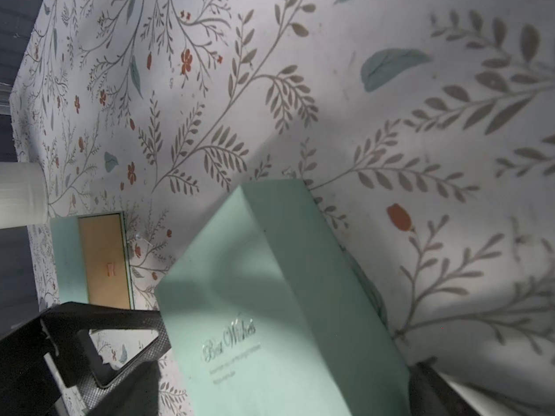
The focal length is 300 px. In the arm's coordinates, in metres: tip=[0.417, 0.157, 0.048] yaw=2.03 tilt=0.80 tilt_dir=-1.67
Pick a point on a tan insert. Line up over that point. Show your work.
Tan insert: at (102, 262)
Spot straight below the gripper: (288, 379)
Offset right in the image ≈ -0.219 m
Offset up in the image ≈ -0.002 m
Image right, in the arm's axes = (cos(yaw), sin(yaw)) = (cos(2.03), sin(2.03)) = (-0.443, 0.896)
Image up, in the arm's axes = (-sin(yaw), cos(yaw)) = (-0.896, -0.443)
Move = offset right × image right + offset up × image up = -0.219 × (-0.443, 0.896) + (-0.002) × (-0.896, -0.443) = (0.099, -0.195) m
New position = tip + move = (0.417, 0.157) + (0.099, -0.195) = (0.516, -0.038) m
Distance to move = √(0.099² + (-0.195)²) = 0.219 m
Lined up to begin with (within 0.02 m)? 0.219 ≥ 0.02, so no
